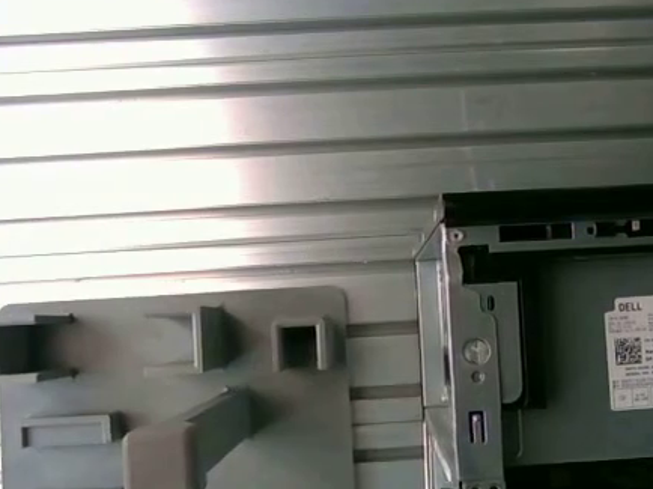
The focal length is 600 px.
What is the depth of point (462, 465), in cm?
20.9
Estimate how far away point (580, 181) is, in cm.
38.6
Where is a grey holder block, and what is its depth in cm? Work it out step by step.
Pixel: (170, 455)
Edges: (175, 418), (204, 484)
Size in pixels = √((204 - 175)² + (484 - 418)²) = 72 px
Real size ≈ 3.0 cm
Distance = focal length · real size / size in pixels = 600 · 3.0 / 72 = 25.0 cm
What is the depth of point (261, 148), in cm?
38.3
